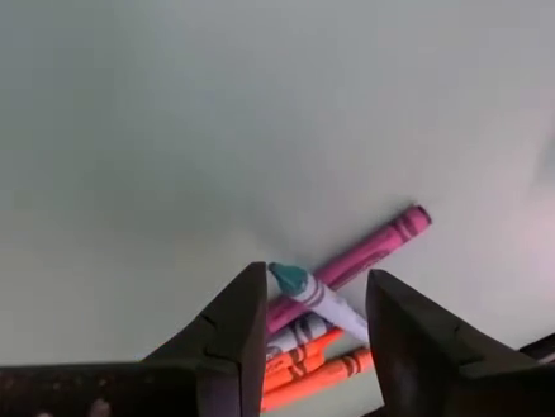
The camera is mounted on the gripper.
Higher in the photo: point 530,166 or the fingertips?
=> Point 530,166 is higher in the photo.
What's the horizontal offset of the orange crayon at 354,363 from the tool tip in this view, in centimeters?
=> 2.0 cm to the right, approximately.
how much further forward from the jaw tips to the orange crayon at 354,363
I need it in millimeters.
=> About 45 mm along the axis.
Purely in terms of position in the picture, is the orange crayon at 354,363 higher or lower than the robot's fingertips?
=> The orange crayon at 354,363 is lower in the picture.
